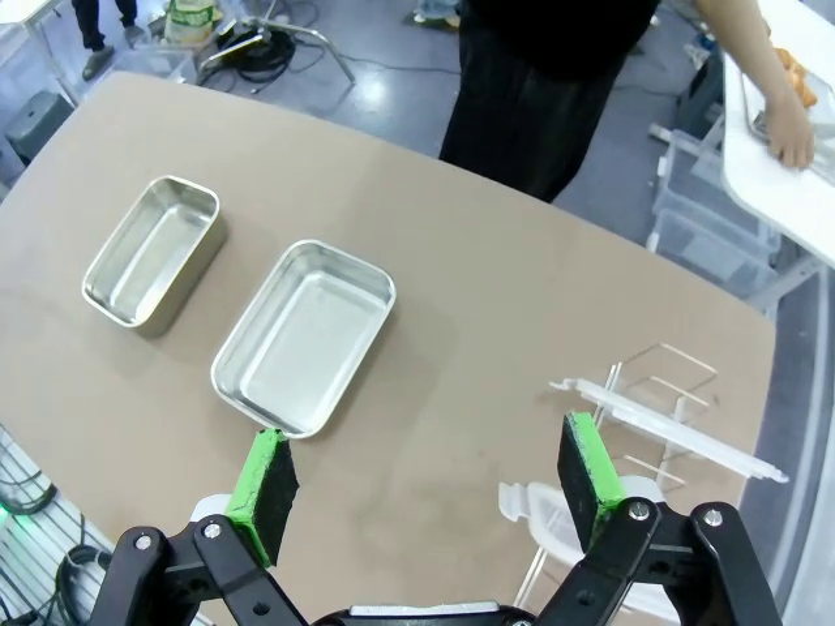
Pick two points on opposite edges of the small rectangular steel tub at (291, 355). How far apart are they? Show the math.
True size ≈ 12.6 cm
Opposite edges: (249, 305), (356, 367)
Apparent size = √((356 - 249)² + (367 - 305)²) = 124 px
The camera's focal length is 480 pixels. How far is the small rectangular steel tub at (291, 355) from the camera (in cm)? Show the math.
Distance = focal length × true size / apparent size = 480 × 12.6 / 124 = 48.8 cm
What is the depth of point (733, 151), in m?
0.60
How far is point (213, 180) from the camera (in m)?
0.58
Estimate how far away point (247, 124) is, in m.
0.61
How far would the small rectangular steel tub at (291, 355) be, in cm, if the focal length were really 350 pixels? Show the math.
Distance = focal length × true size / apparent size = 350 × 12.6 / 124 = 35.6 cm
